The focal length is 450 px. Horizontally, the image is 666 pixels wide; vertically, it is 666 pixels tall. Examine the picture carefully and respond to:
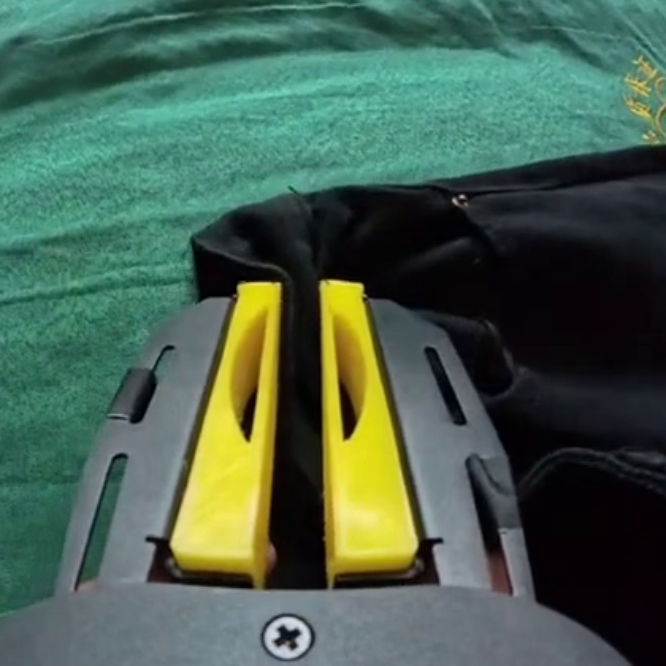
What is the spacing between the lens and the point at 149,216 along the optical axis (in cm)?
19.9

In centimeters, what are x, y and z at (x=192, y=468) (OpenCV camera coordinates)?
(-2.6, 2.6, 8.1)

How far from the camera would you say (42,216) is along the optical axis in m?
0.194

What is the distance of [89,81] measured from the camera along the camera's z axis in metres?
0.228

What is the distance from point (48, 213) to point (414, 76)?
23.7cm

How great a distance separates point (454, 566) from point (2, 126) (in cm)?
31.8

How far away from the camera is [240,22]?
250 mm

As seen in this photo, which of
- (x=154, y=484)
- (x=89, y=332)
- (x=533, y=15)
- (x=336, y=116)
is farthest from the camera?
(x=533, y=15)

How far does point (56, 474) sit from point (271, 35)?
285 millimetres

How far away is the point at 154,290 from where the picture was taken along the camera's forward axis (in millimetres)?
187

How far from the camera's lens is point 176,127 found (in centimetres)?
22.1

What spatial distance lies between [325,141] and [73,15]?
0.695 ft

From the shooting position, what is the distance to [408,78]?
0.258 m

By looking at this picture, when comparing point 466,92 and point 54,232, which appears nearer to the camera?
point 54,232

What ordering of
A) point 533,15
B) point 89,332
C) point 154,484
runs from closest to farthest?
point 154,484 → point 89,332 → point 533,15

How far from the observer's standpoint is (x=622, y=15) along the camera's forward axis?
322 millimetres

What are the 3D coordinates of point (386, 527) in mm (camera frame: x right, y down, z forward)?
(10, 34, 75)

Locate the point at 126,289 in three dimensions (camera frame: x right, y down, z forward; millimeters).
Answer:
(-93, -19, 186)

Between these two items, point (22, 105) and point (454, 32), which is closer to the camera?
point (22, 105)

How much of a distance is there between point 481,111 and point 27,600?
0.348 metres

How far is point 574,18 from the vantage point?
1.001ft

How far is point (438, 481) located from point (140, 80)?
0.912ft

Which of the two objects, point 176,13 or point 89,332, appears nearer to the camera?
point 89,332
